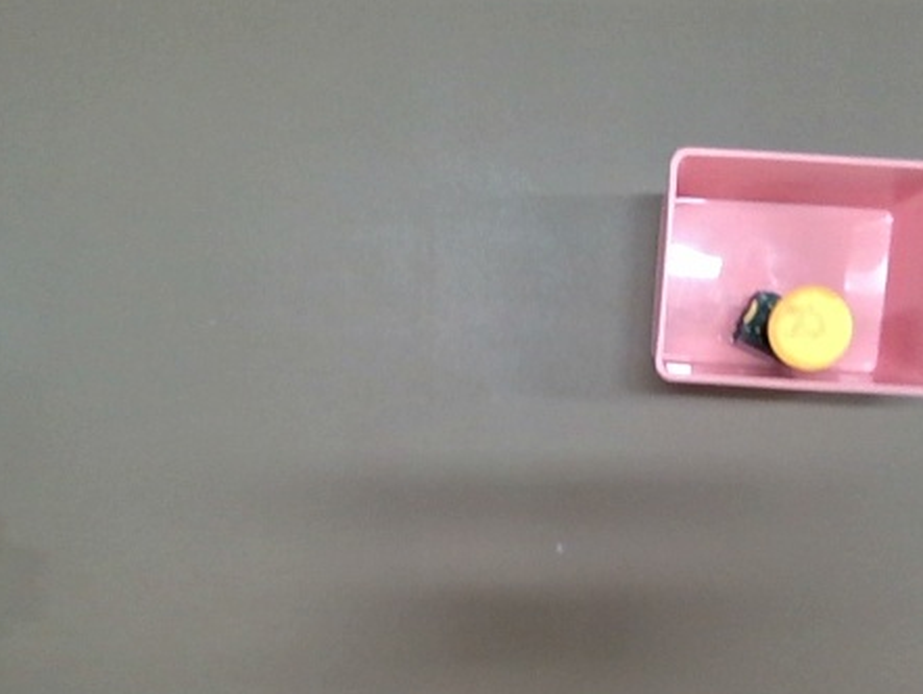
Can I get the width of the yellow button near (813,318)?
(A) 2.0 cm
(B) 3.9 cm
(B) 3.9 cm
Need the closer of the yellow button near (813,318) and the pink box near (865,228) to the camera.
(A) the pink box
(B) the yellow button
(B) the yellow button
